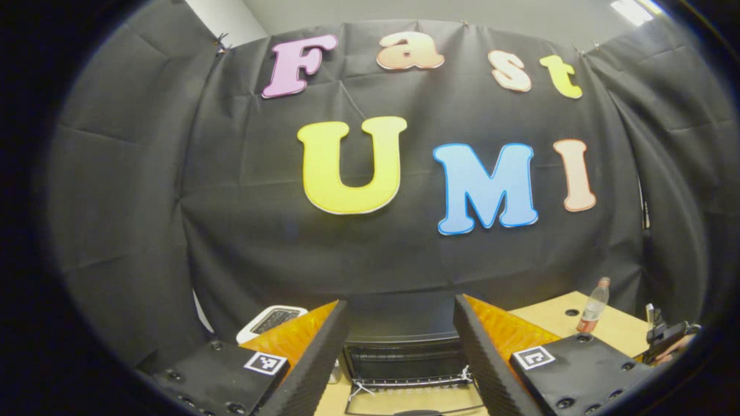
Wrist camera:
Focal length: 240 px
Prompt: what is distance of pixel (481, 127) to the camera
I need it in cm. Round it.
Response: About 69 cm.

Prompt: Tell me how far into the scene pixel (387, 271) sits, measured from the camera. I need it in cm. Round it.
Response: 71 cm.

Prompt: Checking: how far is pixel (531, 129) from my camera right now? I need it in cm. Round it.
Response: 66 cm, roughly.

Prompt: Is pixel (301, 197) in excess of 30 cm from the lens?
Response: Yes.

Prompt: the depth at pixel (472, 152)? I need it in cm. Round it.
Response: 68 cm, roughly.

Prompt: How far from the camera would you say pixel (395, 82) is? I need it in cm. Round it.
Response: About 72 cm.

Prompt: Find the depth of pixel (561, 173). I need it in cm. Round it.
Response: I'd estimate 64 cm.

